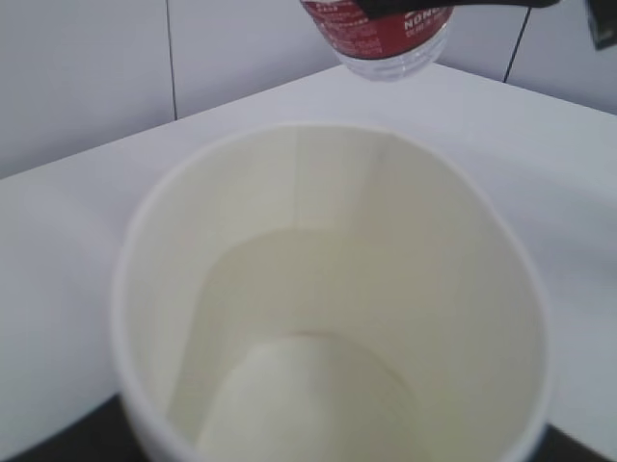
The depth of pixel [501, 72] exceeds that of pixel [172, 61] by 8.6 inches.
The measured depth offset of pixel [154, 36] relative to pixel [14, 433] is 8.2 inches.
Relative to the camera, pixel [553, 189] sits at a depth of 15.8 inches.
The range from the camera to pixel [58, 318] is 9.3 inches.
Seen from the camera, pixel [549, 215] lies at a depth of 14.4 inches.
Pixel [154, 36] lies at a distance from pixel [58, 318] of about 10.0 inches.
